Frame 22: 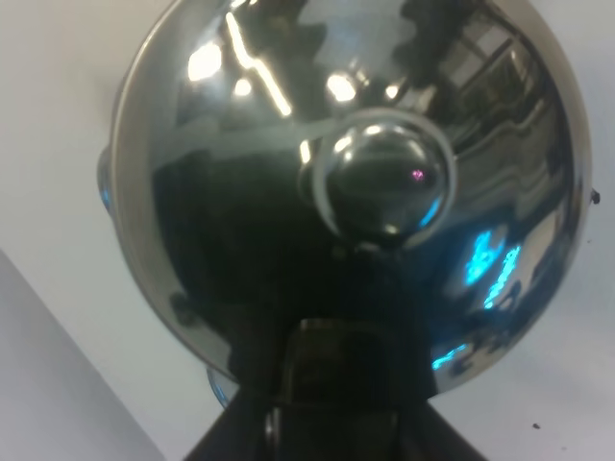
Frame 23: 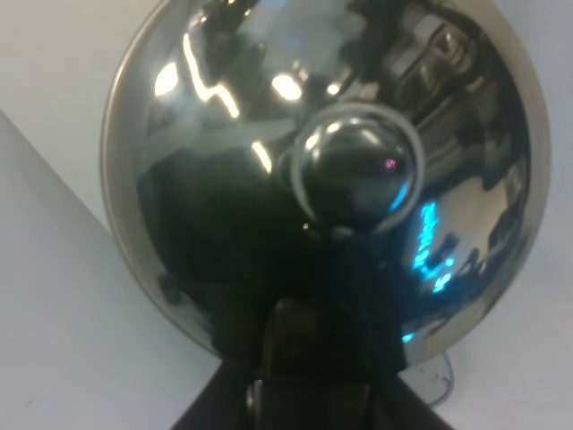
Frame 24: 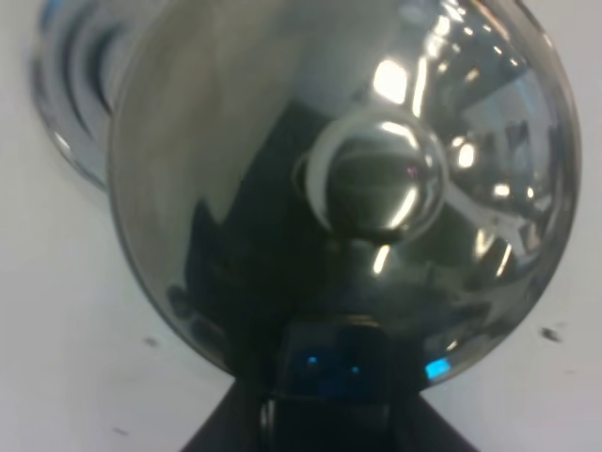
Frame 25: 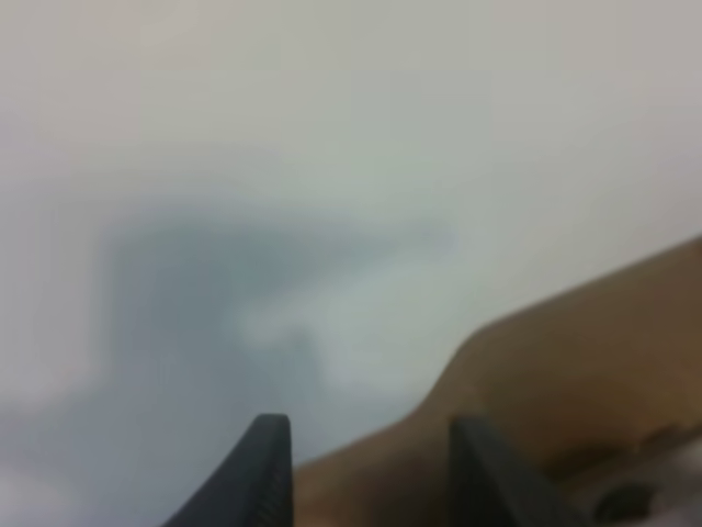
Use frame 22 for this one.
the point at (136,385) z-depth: 37.7 cm
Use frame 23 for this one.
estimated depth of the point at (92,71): 28.1 cm
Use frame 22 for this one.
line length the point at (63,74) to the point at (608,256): 22.9 cm
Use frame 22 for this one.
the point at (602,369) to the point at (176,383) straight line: 24.0 cm
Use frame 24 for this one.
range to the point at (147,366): 27.6 cm
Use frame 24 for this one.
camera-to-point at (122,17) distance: 20.2 cm
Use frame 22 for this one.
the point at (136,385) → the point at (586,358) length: 26.9 cm
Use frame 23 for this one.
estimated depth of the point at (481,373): 29.8 cm
